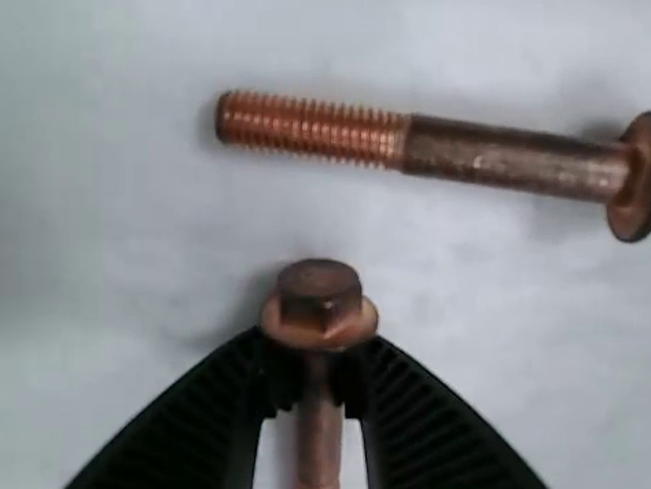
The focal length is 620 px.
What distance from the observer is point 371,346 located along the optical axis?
111 mm

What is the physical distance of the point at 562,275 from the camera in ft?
0.37

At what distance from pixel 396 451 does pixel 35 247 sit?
0.07m

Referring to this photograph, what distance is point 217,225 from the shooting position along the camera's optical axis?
11.2 cm

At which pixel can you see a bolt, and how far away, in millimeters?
(319, 313), 101 millimeters

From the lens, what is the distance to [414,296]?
11.6 centimetres

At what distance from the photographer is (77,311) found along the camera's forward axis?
0.12m

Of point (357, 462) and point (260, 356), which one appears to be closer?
point (260, 356)

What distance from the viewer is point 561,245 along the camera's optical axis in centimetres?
11.1

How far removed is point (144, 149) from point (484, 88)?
58 mm

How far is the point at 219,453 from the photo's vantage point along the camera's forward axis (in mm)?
92

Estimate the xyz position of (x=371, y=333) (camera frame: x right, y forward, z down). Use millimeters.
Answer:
(8, 107, 15)

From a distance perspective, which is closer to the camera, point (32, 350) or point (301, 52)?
point (301, 52)

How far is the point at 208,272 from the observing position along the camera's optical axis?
11.6 cm

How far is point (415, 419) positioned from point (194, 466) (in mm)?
34

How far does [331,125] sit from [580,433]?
0.08 m

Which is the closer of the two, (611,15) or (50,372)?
(611,15)

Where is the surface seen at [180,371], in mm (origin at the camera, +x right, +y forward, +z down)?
(-29, 124, 25)
